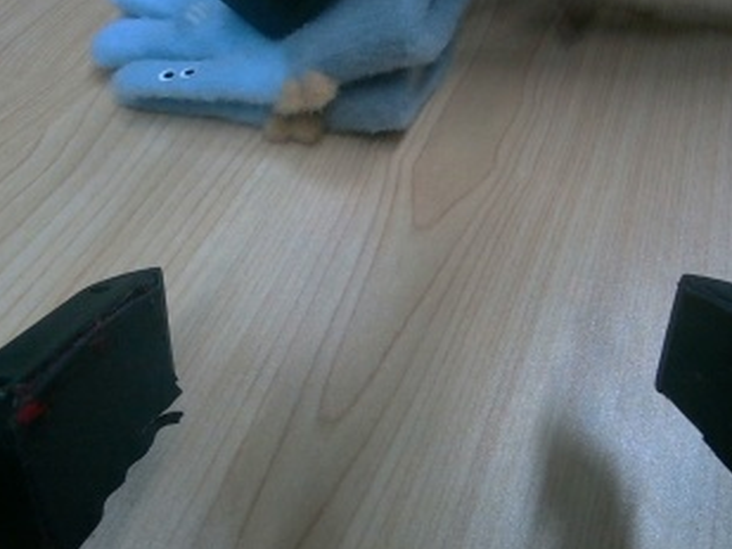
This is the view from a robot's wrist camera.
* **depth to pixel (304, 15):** 15.5 cm.
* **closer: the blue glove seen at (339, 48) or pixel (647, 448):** Pixel (647, 448).
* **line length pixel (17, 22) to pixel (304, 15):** 13.9 cm.
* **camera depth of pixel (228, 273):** 13.8 cm.
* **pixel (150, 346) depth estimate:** 8.0 cm.
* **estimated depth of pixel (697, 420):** 8.0 cm.
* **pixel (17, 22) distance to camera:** 21.1 cm.
